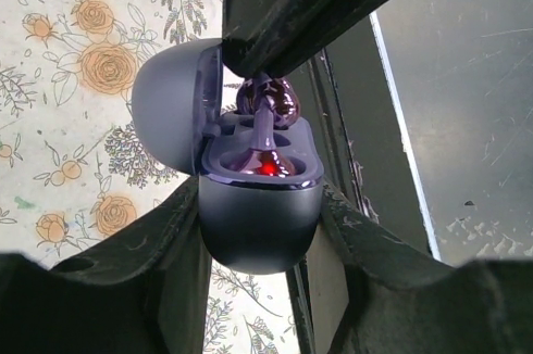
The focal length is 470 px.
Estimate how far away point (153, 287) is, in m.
0.064
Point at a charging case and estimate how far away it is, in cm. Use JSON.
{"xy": [259, 210], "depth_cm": 9.3}
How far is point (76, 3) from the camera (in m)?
0.342
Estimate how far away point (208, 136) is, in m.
0.102
